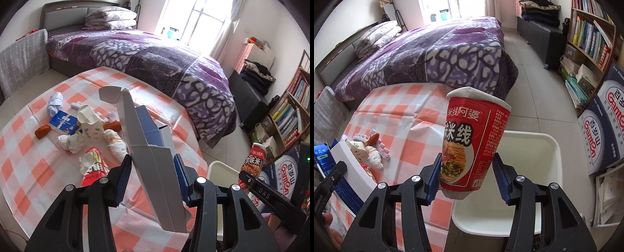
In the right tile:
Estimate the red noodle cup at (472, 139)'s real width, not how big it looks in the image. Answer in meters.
The red noodle cup at (472, 139): about 0.045 meters.
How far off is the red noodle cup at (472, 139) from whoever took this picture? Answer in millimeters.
Approximately 87 millimeters.
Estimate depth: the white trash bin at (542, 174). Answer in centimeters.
Looks like 26.4 centimeters.
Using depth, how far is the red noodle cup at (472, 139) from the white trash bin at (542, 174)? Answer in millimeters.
Around 294 millimeters, point to point.
